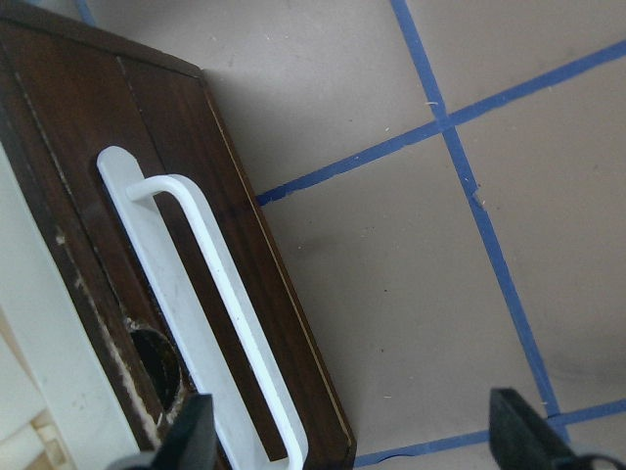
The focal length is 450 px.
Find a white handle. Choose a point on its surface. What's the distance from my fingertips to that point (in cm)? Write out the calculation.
Where the fingertips would meet: pixel (349, 402), depth ≈ 16.0 cm
White handle: pixel (131, 191), depth ≈ 21.4 cm
Ahead = object depth - fingertip depth = 21.4 - 16.0 = 5.4 cm
Right of the fingertips ≈ -9.9 cm
Down from the fingertips ≈ -7.9 cm
Total distance = √(ahead² + right² + down²) = √(5.4² + (-9.9)² + (-7.9)²) = 13.8 cm
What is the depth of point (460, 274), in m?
0.347
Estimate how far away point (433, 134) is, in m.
0.334
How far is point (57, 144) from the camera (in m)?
0.190
